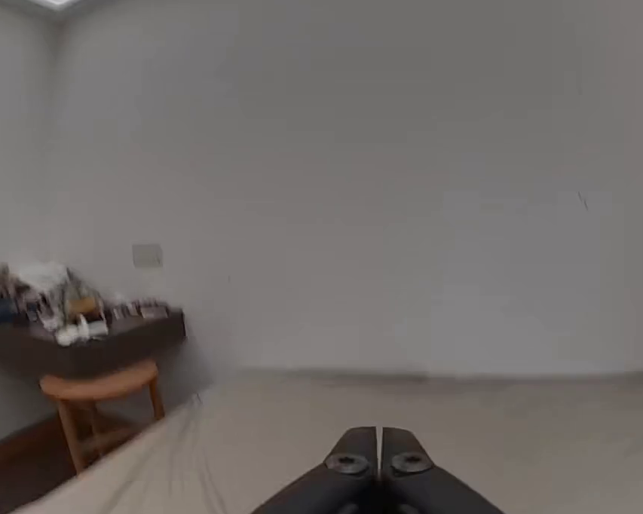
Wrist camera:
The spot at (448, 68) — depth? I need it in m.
It's about 1.40m away.

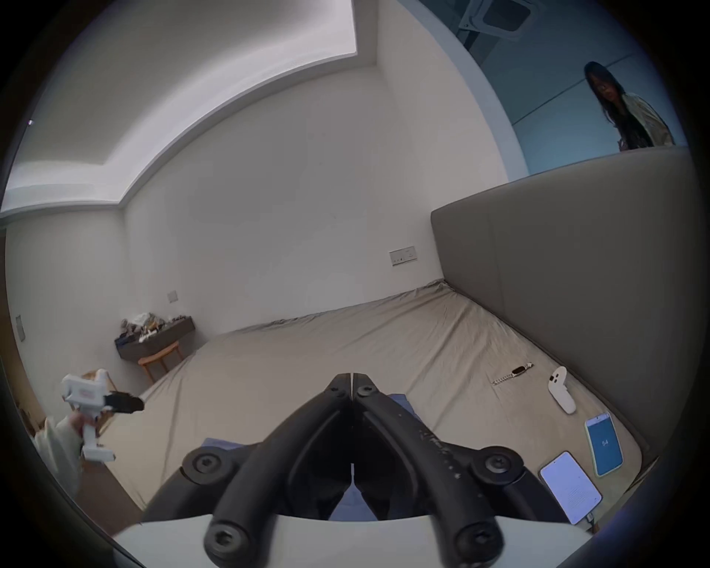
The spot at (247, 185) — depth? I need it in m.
It's about 1.35m away.

